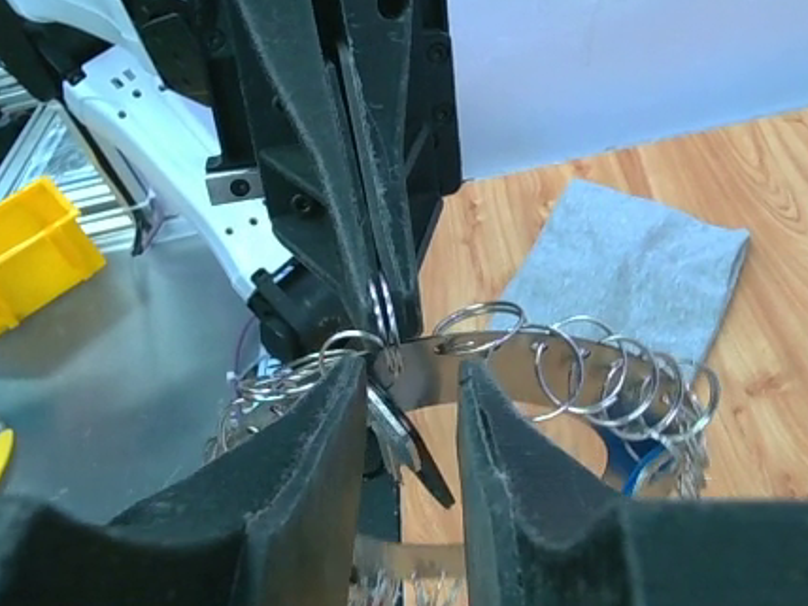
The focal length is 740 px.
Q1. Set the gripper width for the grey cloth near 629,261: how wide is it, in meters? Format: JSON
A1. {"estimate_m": 0.175}

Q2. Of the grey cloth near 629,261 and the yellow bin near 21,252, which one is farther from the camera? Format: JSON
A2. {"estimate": "yellow bin"}

